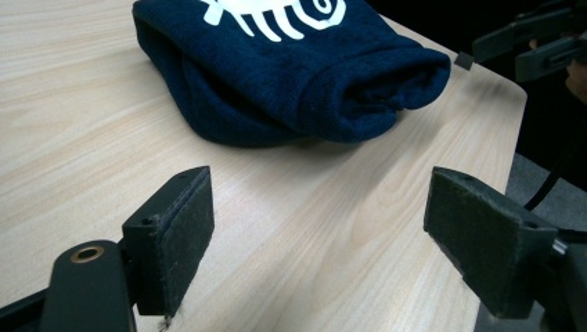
From the lens, the spot at (249, 87) is about 6.4 inches away.
The depth of the spot at (218, 204) is 6.3 inches.
Weighing the spot at (375, 83) against the spot at (40, 158) for camera distance, the nearer is the spot at (40, 158).
